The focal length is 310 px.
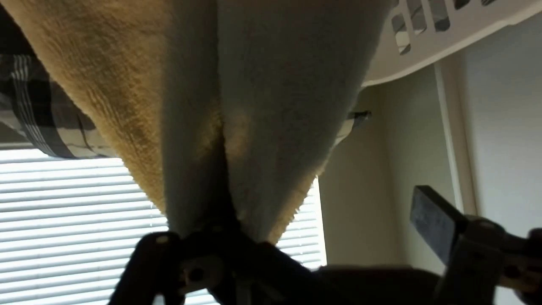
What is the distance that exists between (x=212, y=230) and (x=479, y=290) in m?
0.08

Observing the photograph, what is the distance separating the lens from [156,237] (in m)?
0.10

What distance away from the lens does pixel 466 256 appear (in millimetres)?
91

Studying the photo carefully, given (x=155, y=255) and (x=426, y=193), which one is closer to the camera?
(x=155, y=255)

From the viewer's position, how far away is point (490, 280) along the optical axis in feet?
0.27

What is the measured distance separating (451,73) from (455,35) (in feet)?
4.53

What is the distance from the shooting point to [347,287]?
0.08m

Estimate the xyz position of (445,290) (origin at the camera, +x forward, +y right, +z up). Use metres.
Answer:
(0.075, 0.042, -0.033)

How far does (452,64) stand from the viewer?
1620 millimetres

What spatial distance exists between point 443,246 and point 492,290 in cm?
6.1

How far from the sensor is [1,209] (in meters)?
1.56

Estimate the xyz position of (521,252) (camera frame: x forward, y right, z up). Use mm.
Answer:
(111, 89, -35)

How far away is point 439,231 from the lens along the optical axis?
5.32 inches

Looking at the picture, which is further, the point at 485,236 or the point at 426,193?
the point at 426,193

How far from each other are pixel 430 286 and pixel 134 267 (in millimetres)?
84

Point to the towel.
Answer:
[275, 84]

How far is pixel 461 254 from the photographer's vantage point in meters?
0.09

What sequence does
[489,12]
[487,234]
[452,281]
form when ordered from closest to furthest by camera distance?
1. [452,281]
2. [487,234]
3. [489,12]
